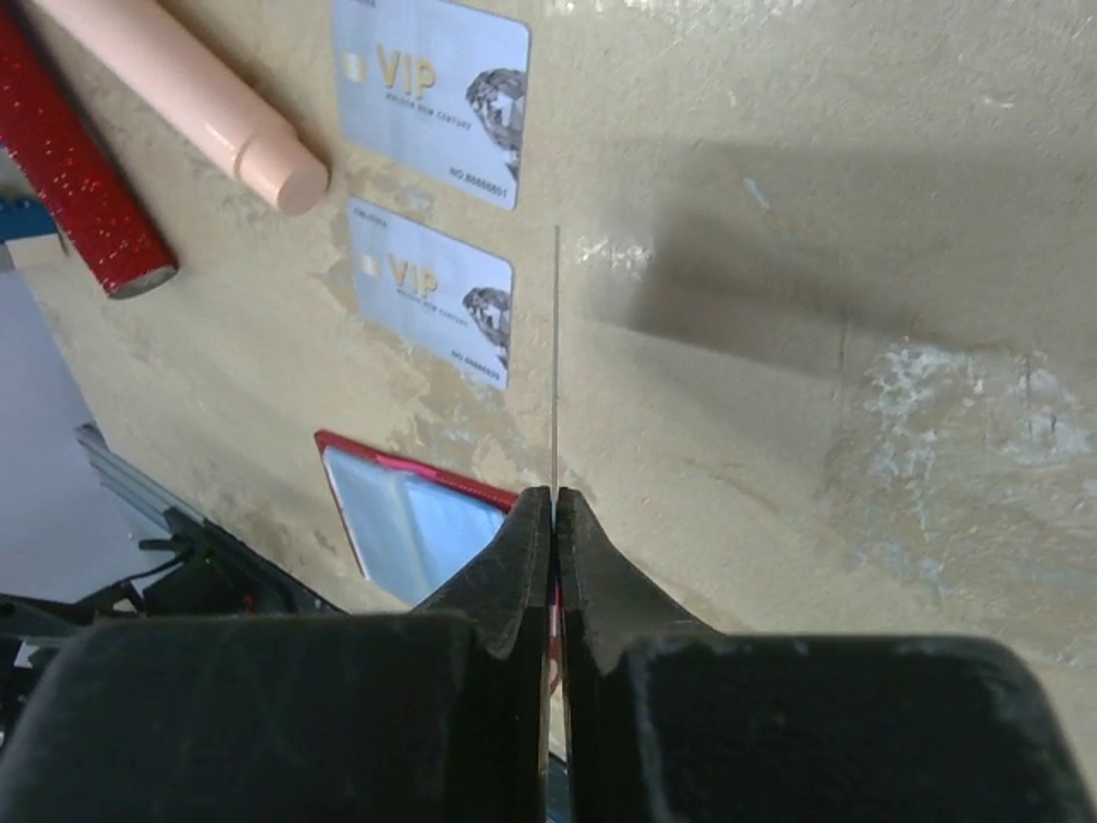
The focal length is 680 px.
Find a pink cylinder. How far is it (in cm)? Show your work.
Location: (139, 42)
Opposite edges: (163, 115), (215, 57)
Size in the image = √((215 − 163)² + (115 − 57)²) = 78 px
Physical size ≈ 2.9 cm
Depth = focal length × physical size ÷ size in the image = 680 × 2.9 ÷ 78 = 25.3 cm
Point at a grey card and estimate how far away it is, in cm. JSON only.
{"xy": [436, 290], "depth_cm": 25.6}
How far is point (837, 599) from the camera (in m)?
0.209
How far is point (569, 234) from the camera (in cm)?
20.6
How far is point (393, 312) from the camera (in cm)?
28.0
